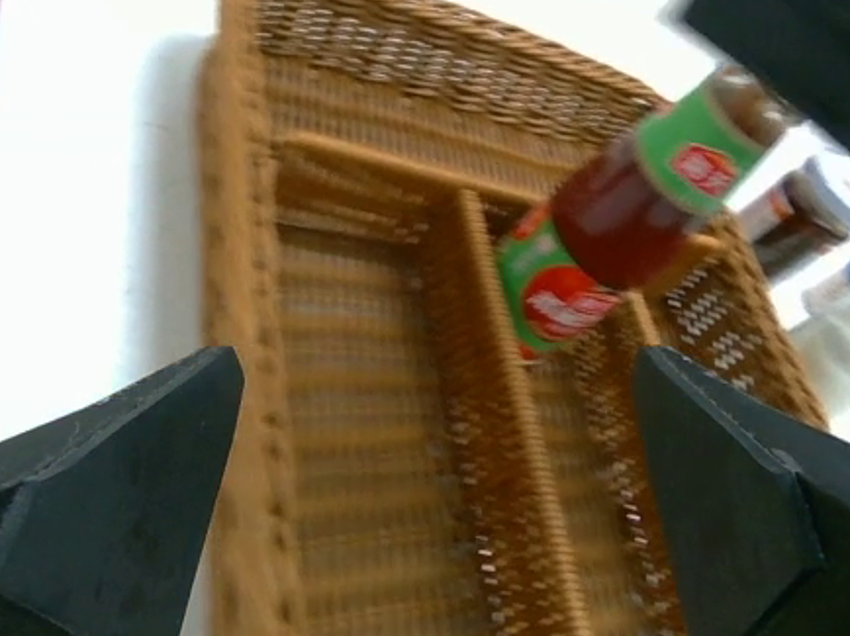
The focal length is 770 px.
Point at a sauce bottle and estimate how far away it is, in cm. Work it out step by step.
Pixel: (617, 220)
Endpoints: (597, 157), (676, 257)
Size in pixels = sqrt((676 - 597)^2 + (257 - 157)^2) = 127 px
Real size: about 4.7 cm
Distance from the camera = focal length * real size / size in pixels = 770 * 4.7 / 127 = 28.5 cm
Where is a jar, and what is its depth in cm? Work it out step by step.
Pixel: (827, 200)
Endpoints: (785, 179), (830, 247)
Size in pixels = sqrt((830 - 785)^2 + (247 - 179)^2) = 82 px
Real size: about 5.2 cm
Distance from the camera = focal length * real size / size in pixels = 770 * 5.2 / 82 = 48.8 cm
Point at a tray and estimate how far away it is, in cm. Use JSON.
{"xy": [439, 560], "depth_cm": 28.3}
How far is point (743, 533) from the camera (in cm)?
9.2
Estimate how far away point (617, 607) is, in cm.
31.4
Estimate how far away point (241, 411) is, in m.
0.219
